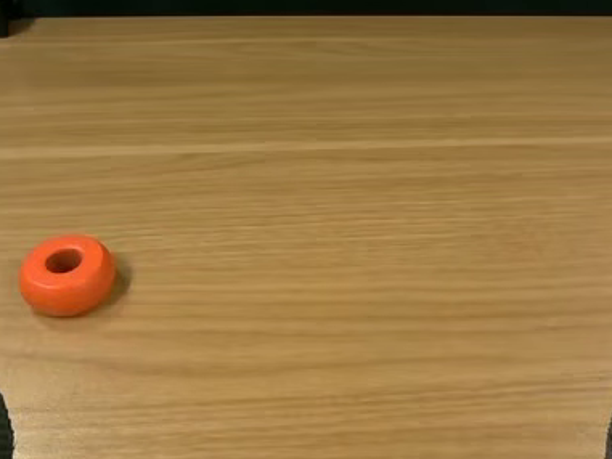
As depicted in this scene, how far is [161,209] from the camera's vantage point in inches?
14.25

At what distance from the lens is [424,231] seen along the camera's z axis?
1.158ft

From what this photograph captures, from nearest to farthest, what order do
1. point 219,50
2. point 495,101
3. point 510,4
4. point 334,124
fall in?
point 334,124 < point 495,101 < point 219,50 < point 510,4

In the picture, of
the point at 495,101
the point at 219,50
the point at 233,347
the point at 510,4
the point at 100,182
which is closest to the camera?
the point at 233,347

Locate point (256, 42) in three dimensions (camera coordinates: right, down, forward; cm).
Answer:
(-4.4, -16.7, 54.6)

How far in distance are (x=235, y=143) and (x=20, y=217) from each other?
14.1cm

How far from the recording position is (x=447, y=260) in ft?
1.101

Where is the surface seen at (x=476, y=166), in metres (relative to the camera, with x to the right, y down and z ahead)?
(0.111, -0.042, 0.405)

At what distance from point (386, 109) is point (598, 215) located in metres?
0.166

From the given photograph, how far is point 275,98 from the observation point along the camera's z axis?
468mm

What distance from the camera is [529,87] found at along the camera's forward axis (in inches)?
19.43

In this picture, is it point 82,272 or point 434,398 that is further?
point 82,272

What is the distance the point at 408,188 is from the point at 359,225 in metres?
0.049

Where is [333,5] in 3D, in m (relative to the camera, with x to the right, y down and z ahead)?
(0.031, -0.254, 0.693)

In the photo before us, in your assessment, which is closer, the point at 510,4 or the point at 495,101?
the point at 495,101

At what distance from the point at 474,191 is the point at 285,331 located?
16.1cm

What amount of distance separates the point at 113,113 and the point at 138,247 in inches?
5.91

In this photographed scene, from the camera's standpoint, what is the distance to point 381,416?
26.2 centimetres

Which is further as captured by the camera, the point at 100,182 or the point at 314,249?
the point at 100,182

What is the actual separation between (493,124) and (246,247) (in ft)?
0.711

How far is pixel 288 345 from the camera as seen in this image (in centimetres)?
28.9

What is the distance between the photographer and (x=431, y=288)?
32.0 centimetres

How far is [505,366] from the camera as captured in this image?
284 millimetres
